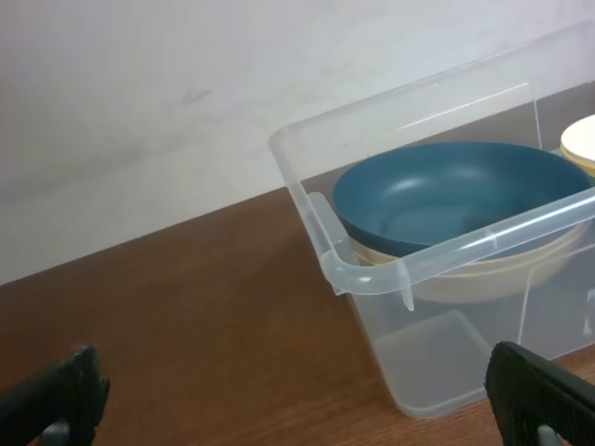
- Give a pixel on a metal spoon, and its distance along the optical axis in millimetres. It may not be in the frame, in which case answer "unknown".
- unknown
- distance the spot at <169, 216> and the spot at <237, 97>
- About 212 millimeters
